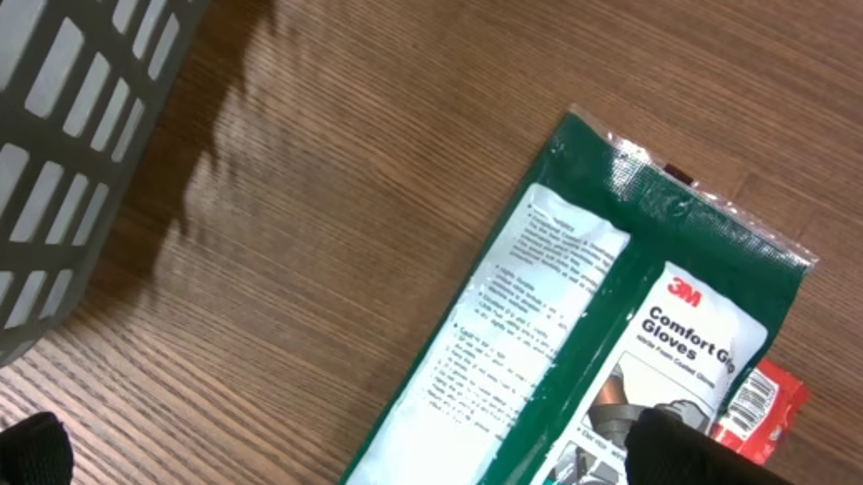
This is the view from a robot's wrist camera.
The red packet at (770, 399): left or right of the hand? Right.
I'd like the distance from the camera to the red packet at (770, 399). 25.1 centimetres.
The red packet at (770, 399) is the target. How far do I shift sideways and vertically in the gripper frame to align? Right by 19.7 centimetres; down by 10.1 centimetres.
